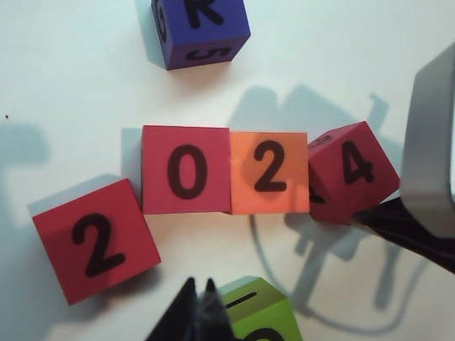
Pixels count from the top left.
<question>Counting pixel columns from the left edge, does the red cube at column 352, row 174 come before the middle column?</question>
<answer>no</answer>
<question>A list of the two items meant to run from left to right was accidentally written right to left. Which item heads that mistaken list, the red cube at column 352, row 174 or the green block at column 259, row 311?</question>
<answer>the red cube</answer>
